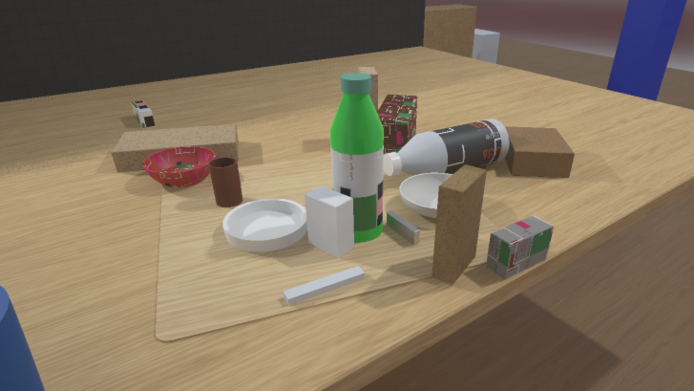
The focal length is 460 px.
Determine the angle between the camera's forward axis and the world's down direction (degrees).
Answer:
62°.
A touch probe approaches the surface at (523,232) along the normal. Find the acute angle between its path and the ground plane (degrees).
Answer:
89°.
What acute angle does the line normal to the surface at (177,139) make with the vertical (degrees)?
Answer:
0°.
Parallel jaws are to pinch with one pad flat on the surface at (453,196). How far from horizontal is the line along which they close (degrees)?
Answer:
0°.
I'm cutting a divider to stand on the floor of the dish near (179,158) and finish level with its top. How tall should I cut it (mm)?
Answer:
23 millimeters.
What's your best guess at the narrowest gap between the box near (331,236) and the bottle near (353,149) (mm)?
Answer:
4 millimeters.
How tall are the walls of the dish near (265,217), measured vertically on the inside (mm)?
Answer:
13 millimeters.
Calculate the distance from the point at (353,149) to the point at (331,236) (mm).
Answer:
93 millimeters.
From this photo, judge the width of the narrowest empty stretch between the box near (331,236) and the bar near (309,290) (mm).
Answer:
30 millimeters.
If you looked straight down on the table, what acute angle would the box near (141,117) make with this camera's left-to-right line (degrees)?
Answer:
58°.
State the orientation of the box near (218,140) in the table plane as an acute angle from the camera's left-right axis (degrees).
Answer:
11°.
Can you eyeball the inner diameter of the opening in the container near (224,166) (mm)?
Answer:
29 millimeters.
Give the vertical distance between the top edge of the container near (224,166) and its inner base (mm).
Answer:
48 millimeters.
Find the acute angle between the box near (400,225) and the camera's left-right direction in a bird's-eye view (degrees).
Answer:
59°.
